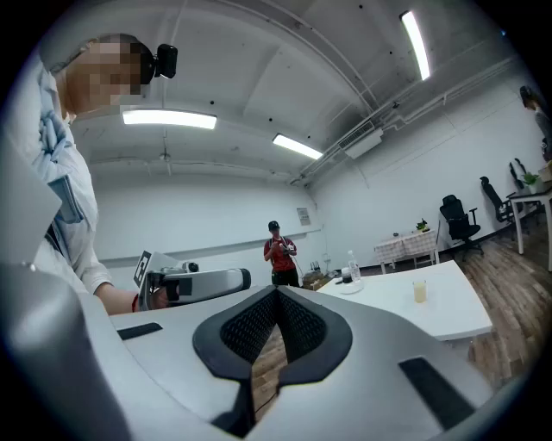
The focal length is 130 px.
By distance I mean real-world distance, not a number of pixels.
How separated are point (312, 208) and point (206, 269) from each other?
11.225 ft

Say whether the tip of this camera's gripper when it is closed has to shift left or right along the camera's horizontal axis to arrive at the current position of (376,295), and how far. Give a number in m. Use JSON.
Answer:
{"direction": "right", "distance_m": 0.522}

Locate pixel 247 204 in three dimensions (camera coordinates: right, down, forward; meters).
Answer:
(-0.686, -0.419, 2.951)

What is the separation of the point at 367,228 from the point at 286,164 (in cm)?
269.8

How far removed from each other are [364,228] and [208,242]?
3.62 meters

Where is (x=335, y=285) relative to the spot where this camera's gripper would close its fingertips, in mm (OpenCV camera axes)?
(451, 421, 771)

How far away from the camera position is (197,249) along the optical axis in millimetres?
2161

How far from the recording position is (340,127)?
8.103ft

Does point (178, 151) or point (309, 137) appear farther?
point (309, 137)

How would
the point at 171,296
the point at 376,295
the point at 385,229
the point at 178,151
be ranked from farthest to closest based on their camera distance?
the point at 385,229 > the point at 178,151 > the point at 376,295 > the point at 171,296

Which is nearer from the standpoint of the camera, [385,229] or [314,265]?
[385,229]

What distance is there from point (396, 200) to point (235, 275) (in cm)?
353.7

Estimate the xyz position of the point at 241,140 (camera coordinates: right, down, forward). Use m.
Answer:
(-0.685, -1.574, 2.217)

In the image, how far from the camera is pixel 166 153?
60.40 inches

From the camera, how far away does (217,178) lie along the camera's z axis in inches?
107.56

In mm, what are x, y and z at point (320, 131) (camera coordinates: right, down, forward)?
(980, -2060, 2504)

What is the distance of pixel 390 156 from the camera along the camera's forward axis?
2275mm

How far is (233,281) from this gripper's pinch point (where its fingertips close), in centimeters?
4.2

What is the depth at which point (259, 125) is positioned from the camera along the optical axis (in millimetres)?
2015

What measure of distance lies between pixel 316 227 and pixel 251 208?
212.1 cm

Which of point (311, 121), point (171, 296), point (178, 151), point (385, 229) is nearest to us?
point (171, 296)

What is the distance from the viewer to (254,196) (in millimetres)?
3112

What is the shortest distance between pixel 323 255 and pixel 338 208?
4.943 ft

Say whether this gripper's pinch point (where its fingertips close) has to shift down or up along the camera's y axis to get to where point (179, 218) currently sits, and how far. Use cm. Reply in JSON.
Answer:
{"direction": "up", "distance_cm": 13.5}

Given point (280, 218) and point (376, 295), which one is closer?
point (376, 295)

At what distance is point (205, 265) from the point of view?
2.20 meters

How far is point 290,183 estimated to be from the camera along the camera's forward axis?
12.491 ft
